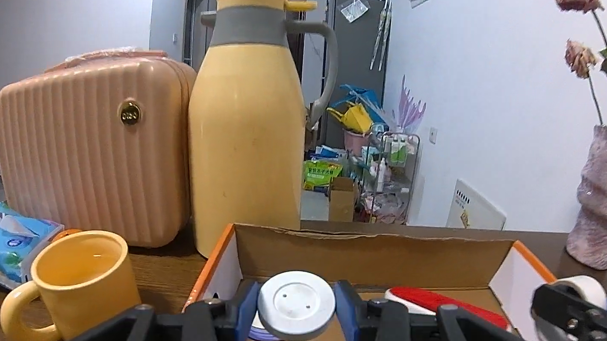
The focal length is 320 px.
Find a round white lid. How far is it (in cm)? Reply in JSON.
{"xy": [296, 305], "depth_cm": 13.1}
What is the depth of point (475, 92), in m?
1.205
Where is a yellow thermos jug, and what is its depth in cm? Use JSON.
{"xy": [248, 130], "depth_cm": 32.2}
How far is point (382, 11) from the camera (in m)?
2.430
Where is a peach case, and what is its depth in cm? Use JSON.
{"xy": [86, 147], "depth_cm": 31.2}
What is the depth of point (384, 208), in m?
2.076
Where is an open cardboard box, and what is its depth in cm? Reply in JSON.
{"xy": [367, 244], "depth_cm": 32.6}
